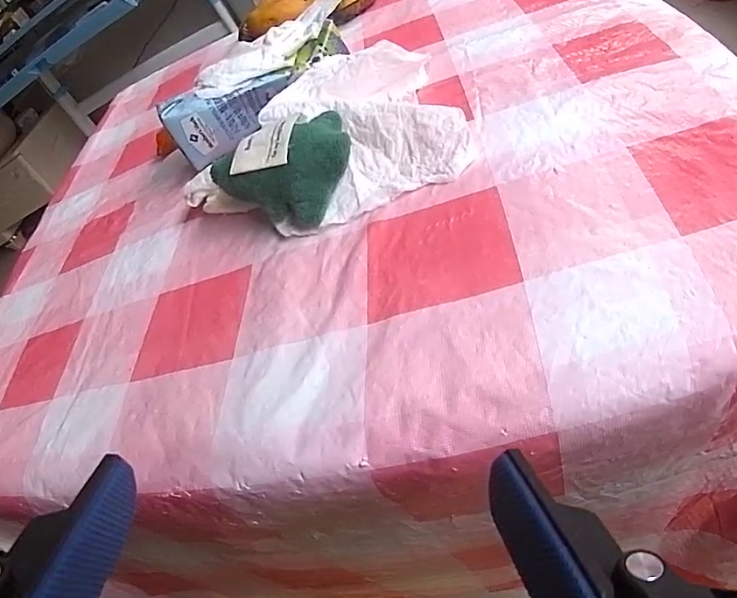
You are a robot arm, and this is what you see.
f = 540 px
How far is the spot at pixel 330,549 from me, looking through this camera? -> Approximately 20.9 cm.
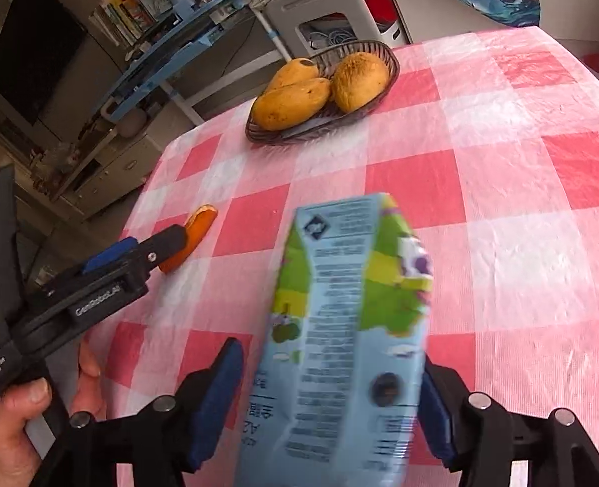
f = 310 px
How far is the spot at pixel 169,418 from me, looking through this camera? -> Approximately 6.7 cm.
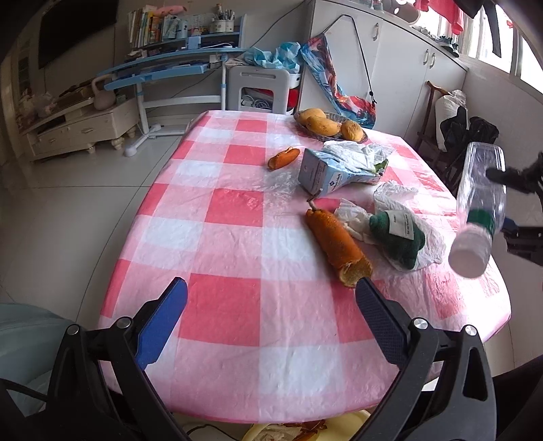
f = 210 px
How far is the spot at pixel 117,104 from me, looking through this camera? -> Approximately 93.3 cm.
